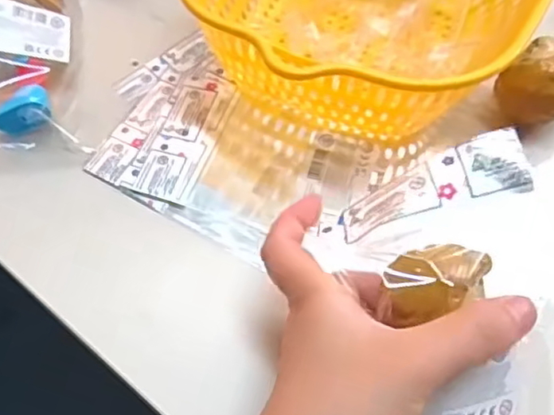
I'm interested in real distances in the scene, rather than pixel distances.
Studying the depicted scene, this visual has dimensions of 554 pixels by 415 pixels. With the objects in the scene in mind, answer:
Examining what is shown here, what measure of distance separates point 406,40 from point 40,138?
251mm

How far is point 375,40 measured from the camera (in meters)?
0.443

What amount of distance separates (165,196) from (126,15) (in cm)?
17.0

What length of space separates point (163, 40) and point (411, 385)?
32.0 cm

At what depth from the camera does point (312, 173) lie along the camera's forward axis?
0.392 m

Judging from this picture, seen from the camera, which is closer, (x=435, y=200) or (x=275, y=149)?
(x=435, y=200)

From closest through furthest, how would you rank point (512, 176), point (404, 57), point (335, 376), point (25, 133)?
point (335, 376) → point (512, 176) → point (25, 133) → point (404, 57)

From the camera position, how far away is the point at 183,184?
38.0cm

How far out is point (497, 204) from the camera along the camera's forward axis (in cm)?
39.9

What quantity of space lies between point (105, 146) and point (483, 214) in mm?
241

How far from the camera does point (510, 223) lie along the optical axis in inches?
15.67

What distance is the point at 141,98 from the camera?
1.381 ft

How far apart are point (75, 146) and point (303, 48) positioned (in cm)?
16.5

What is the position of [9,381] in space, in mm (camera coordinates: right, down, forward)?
(-555, 360, 1170)

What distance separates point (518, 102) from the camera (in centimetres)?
39.9

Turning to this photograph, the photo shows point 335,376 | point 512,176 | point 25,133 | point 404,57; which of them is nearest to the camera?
point 335,376

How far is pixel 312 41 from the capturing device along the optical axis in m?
0.427

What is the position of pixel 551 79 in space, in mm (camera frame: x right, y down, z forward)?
(150, -69, 386)

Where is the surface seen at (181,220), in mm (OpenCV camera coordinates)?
(-59, 8, 369)

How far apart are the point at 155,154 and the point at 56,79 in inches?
3.87

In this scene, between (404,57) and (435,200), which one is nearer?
(435,200)

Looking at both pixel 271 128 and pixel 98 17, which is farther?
pixel 98 17

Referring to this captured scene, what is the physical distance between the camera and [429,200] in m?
0.282
